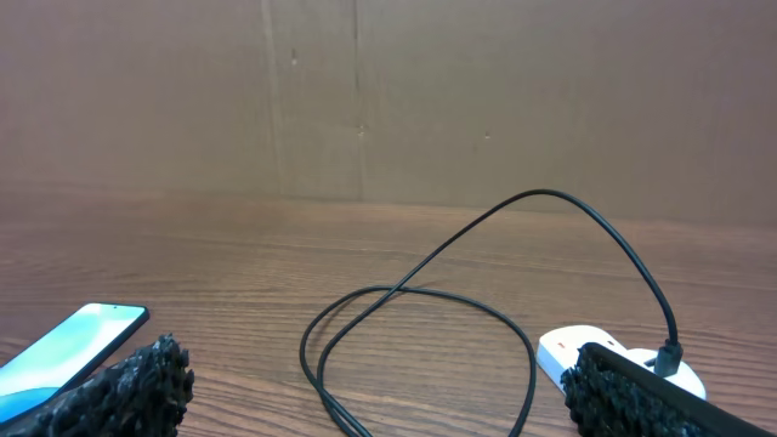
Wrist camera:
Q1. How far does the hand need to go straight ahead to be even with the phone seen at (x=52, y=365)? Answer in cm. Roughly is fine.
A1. Around 18 cm.

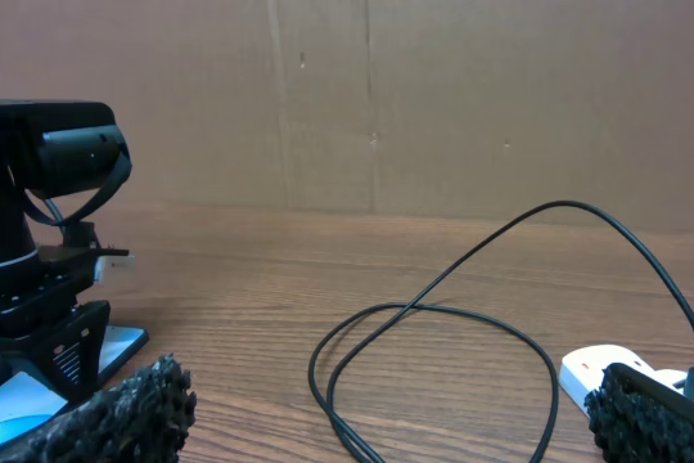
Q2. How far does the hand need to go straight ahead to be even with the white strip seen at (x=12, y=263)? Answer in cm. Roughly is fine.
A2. Around 16 cm.

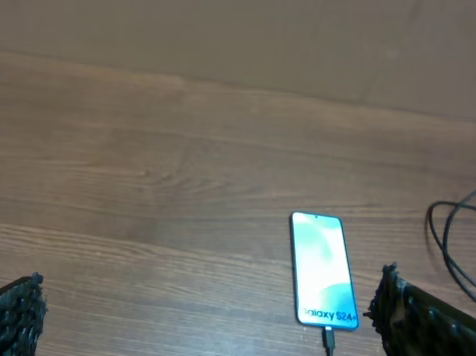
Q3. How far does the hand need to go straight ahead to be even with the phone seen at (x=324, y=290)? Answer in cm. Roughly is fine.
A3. Around 24 cm.

